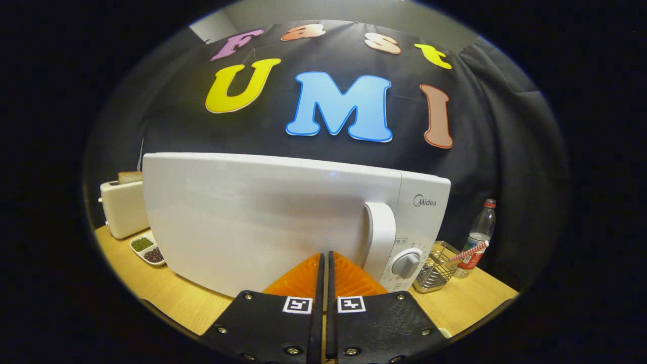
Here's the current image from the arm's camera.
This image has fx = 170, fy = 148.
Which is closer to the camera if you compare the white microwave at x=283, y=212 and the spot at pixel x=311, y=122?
The white microwave at x=283, y=212 is closest.
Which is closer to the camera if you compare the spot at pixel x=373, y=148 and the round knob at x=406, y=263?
The round knob at x=406, y=263 is closest.
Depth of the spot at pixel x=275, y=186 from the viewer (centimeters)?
Its depth is about 12.6cm.
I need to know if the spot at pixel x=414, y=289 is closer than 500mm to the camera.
Yes
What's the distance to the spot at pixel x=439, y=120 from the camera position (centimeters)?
About 46.0cm from the camera.
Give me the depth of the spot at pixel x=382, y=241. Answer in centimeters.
It's 11.0cm away.
